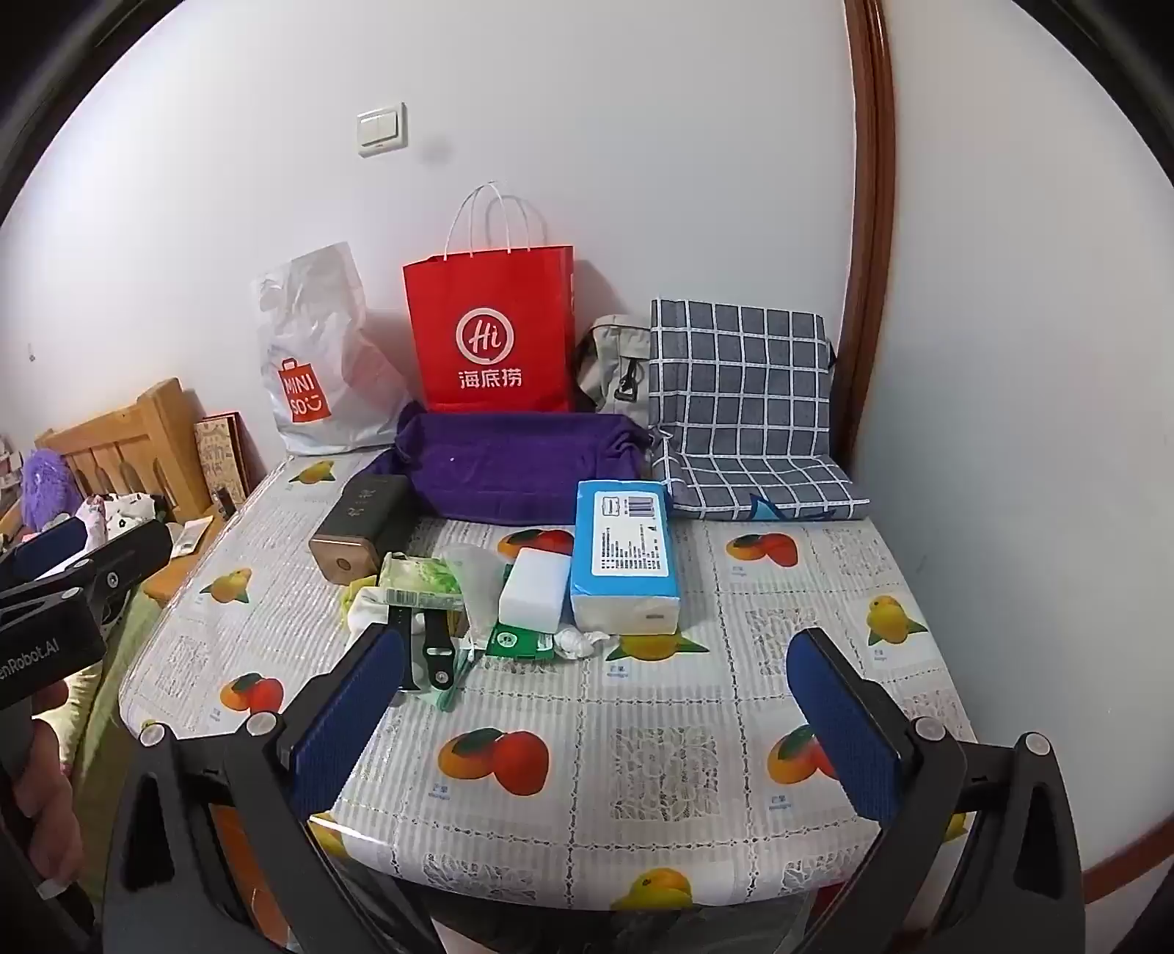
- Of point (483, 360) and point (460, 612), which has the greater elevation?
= point (483, 360)
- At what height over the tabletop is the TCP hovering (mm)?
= 221
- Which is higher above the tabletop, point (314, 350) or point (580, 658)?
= point (314, 350)
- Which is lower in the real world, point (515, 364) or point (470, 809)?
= point (470, 809)
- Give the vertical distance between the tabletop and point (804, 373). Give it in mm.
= 124
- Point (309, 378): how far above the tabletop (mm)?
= 149
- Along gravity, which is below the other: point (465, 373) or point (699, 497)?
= point (699, 497)
